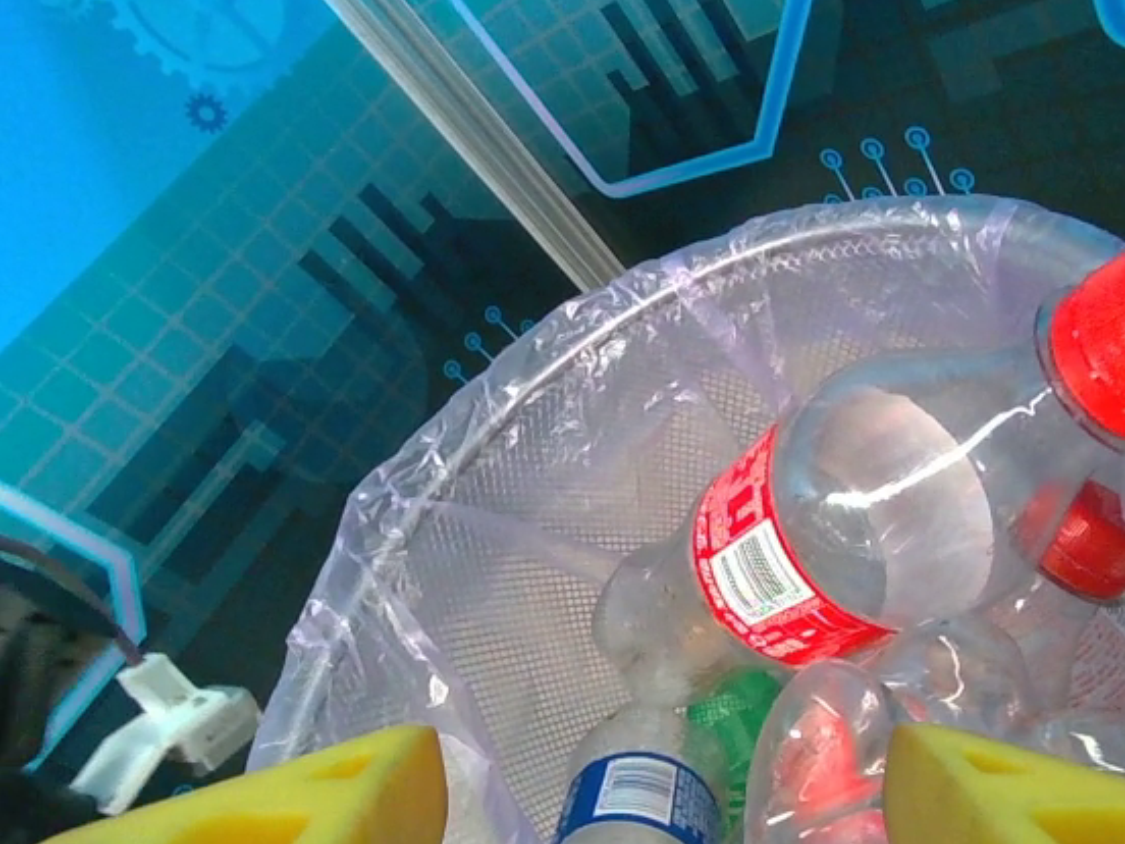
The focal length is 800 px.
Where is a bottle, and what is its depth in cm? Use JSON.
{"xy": [873, 520], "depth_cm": 16.6}
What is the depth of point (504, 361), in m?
0.304
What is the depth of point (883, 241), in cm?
22.1
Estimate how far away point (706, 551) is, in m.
0.210
